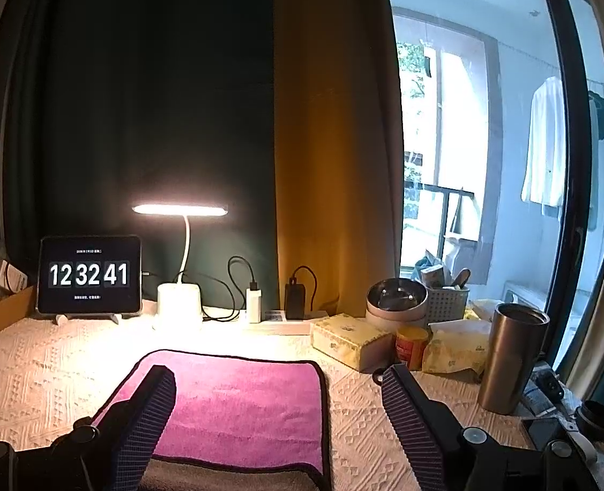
In this photo, of the surface at [426, 442] and the surface at [513, 228], the more distant one is the surface at [513, 228].
In this photo, of the surface at [454, 139] and the surface at [186, 395], the more distant one is the surface at [454, 139].
In this photo, of the surface at [307, 157] and the surface at [159, 385], the more distant one is the surface at [307, 157].
distance from the surface at [307, 157] to the surface at [513, 228] is roughly 2.196 m
The distance between the lens and the surface at [431, 245] is 2.544 m.
Measured point to point, the surface at [426, 442] and the surface at [454, 139] are 2.732 m apart.
